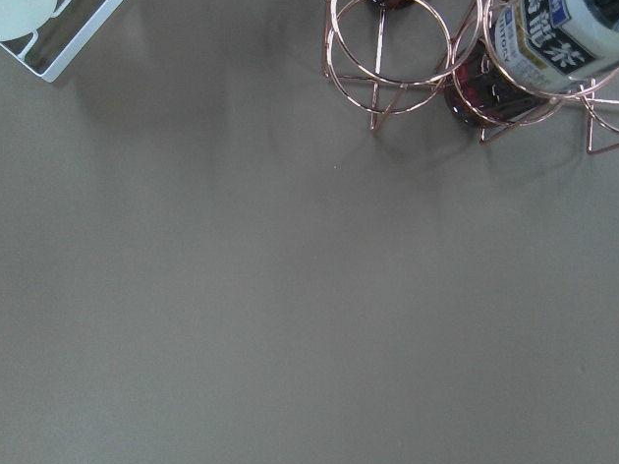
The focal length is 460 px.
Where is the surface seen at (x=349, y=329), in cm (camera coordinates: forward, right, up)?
(37.3, 3.3, -8.0)

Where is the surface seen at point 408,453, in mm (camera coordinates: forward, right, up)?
(370, 80, -180)

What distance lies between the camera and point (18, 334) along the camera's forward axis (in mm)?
371

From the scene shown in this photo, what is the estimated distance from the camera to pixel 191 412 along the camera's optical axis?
1.214 ft

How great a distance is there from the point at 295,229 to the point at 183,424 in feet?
0.60

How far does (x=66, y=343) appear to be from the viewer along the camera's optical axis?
0.37 m

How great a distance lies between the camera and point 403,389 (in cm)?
37.2

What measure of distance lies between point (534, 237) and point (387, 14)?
22.2cm

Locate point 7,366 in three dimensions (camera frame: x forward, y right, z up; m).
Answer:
(0.370, -0.246, -0.109)

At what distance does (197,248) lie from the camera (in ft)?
1.23

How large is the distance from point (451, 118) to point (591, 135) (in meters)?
0.12

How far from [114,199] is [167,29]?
14.7 centimetres

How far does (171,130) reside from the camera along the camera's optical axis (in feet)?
1.24

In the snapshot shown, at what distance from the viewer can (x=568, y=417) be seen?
0.37 metres

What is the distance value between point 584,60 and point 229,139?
253 millimetres

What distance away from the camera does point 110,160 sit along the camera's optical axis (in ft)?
1.24

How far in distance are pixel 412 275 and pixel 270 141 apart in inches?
6.34

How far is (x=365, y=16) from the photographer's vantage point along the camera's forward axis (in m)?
0.38
